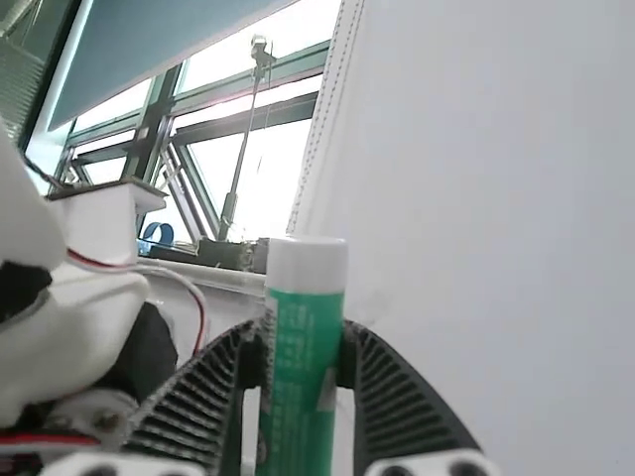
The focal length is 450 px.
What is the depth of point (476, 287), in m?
0.433
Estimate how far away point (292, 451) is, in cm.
12.3
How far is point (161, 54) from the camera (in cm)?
130.0
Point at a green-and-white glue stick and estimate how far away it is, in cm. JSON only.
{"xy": [305, 282], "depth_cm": 11.5}
